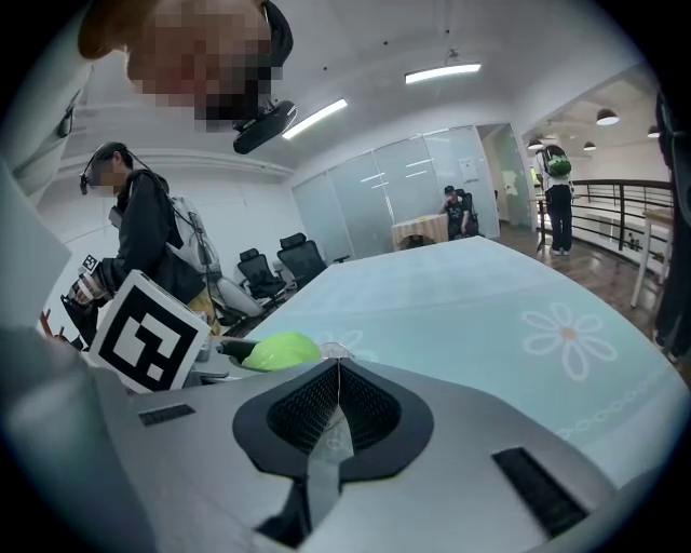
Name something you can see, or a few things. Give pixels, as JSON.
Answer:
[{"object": "cabbage", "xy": [280, 351]}]

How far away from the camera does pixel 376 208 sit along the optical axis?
324.3cm

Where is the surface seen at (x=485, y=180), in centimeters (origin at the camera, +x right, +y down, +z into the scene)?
(272.0, -182.2, 229.0)

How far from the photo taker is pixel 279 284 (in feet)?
8.14

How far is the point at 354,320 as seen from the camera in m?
0.38

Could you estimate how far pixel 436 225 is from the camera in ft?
7.18

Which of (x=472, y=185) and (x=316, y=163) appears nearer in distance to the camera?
(x=472, y=185)

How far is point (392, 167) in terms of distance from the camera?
9.321 ft

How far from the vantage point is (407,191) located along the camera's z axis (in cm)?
291.7

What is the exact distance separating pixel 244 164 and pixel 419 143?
10.801 feet

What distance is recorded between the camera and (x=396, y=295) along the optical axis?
0.42 meters

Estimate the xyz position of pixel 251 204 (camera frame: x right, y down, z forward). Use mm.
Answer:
(-1804, -1378, 2779)

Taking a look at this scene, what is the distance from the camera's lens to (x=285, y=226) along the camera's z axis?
3515mm

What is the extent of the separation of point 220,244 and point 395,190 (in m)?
3.33

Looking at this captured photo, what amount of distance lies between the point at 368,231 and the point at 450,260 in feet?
10.23

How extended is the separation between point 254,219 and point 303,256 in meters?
1.70

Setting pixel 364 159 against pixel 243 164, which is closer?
pixel 243 164

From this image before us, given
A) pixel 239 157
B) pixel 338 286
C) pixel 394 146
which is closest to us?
pixel 338 286
